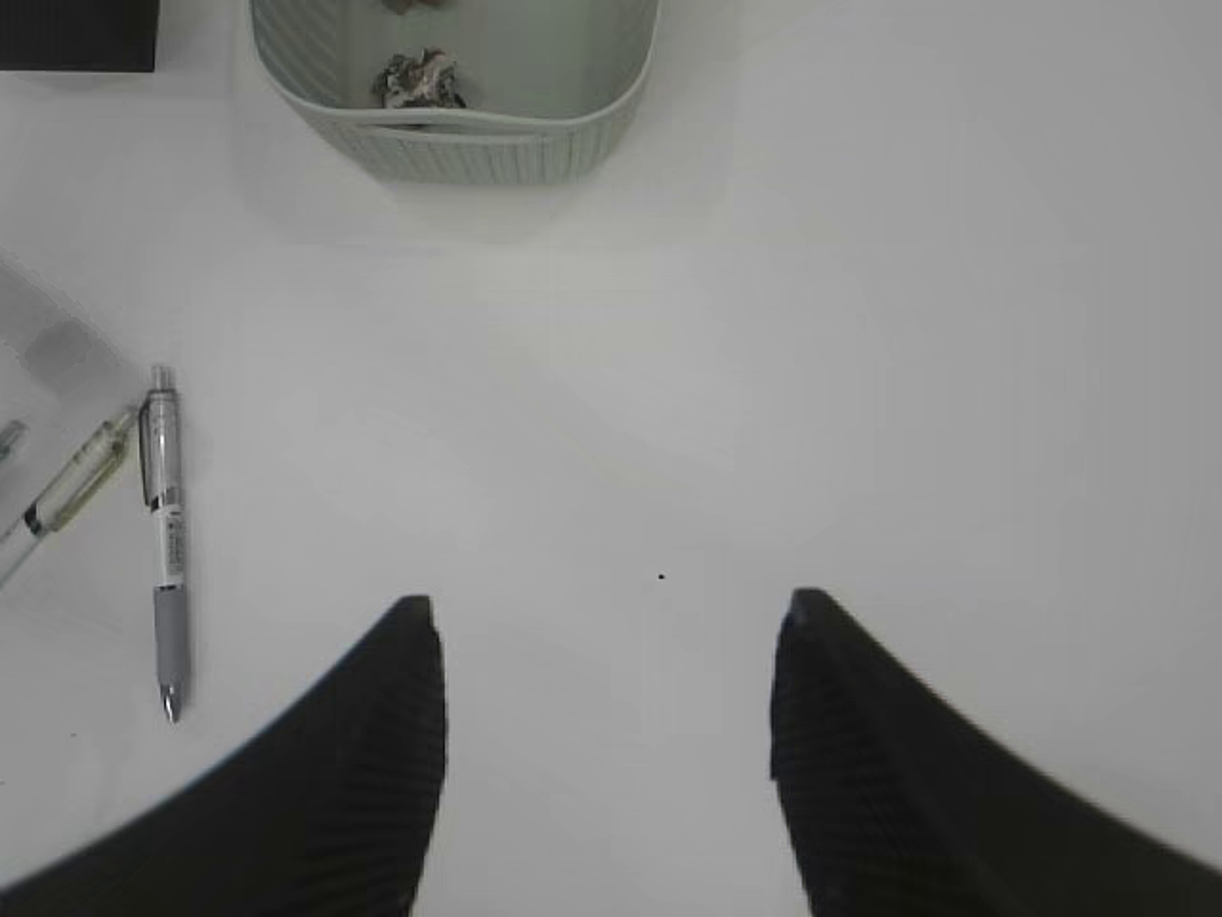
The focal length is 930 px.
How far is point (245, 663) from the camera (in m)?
0.404
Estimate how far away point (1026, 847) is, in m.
0.066
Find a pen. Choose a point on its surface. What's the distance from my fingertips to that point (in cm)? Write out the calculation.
Where the fingertips would meet: pixel (606, 619), depth ≈ 12.1 cm
Pen: pixel (159, 415), depth ≈ 40.5 cm
Ahead = object depth - fingertip depth = 40.5 - 12.1 = 28.4 cm
Right of the fingertips ≈ -19.5 cm
Down from the fingertips ≈ -2.8 cm
Distance = √(ahead² + right² + down²) = √(28.4² + (-19.5)² + (-2.8)²) = 34.6 cm
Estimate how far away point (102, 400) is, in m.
0.416
